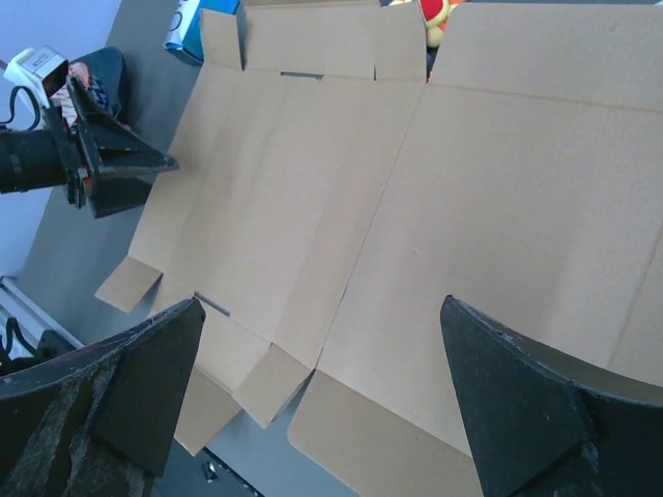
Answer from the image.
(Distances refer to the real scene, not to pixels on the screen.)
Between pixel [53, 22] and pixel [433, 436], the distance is 0.79 metres.
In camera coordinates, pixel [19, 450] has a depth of 0.06 metres.
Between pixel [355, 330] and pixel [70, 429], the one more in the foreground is pixel [70, 429].
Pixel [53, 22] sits 0.63 metres from the camera.
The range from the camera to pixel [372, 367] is 0.31 metres.
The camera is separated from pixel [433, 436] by 0.28 metres.
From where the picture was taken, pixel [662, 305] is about 0.23 metres away.
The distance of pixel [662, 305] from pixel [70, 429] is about 0.29 metres.
